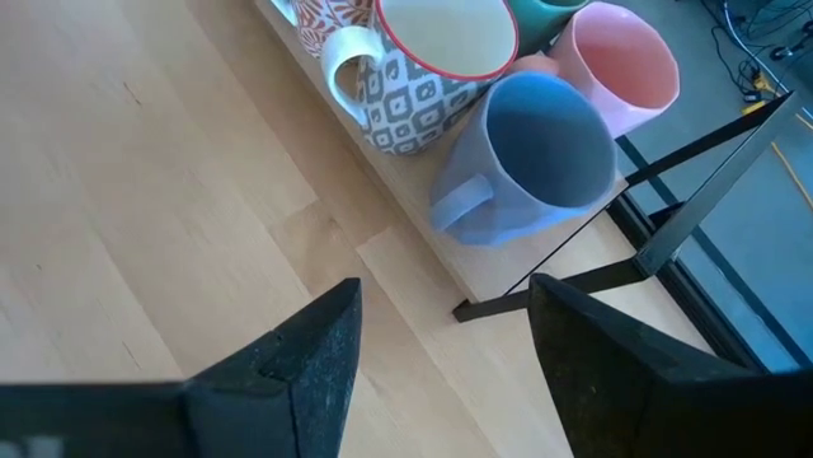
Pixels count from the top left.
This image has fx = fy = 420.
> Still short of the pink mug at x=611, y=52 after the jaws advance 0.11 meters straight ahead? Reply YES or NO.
YES
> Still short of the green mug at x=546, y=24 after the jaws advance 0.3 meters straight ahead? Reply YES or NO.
NO
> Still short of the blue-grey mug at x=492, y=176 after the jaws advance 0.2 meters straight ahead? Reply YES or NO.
NO
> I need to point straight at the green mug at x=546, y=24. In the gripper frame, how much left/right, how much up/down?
It's 0.083 meters to the right and 0.088 meters up.
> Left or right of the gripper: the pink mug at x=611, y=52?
That's right.
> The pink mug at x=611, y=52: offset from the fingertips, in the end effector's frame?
Measured from the fingertips in gripper coordinates, the pink mug at x=611, y=52 lies 0.138 meters to the right, 0.072 meters up and 0.233 meters forward.
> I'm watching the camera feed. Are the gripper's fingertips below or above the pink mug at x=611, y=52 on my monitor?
The gripper's fingertips appear below the pink mug at x=611, y=52 in the image.
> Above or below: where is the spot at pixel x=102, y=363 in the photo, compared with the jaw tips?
The spot at pixel x=102, y=363 appears below the jaw tips in the photo.
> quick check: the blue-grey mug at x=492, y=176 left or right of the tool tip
Right, I think.
